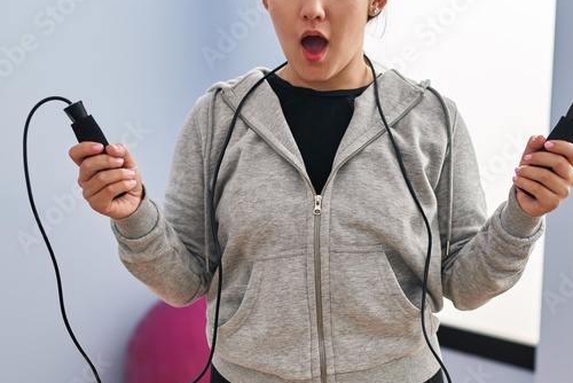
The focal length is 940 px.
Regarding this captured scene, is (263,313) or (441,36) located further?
(441,36)

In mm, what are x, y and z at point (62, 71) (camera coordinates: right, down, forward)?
(-670, -358, 2863)

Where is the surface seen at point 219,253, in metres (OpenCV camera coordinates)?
(-0.10, 0.09, 1.35)

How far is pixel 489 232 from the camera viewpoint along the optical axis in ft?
4.02

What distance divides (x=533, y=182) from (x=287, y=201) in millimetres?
323

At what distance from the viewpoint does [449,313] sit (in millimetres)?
2789

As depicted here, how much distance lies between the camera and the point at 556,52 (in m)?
2.17

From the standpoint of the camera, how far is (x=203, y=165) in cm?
133

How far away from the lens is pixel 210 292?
1353mm

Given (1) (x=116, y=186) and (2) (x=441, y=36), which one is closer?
(1) (x=116, y=186)

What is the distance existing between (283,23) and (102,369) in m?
2.07

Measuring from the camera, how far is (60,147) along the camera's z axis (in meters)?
2.86

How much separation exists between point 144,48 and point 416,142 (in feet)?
6.31

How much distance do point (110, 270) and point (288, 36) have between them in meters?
1.93

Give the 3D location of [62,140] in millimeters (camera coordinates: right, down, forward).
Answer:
(-673, -152, 2866)

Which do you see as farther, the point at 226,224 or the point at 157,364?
the point at 157,364

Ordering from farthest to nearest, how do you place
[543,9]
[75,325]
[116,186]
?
[75,325] > [543,9] > [116,186]

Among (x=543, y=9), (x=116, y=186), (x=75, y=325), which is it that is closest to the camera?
(x=116, y=186)

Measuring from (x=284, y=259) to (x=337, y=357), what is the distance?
148mm

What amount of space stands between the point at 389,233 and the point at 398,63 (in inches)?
66.2

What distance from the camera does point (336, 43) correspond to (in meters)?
1.26

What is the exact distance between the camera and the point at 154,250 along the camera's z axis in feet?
4.07

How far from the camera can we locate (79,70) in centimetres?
290
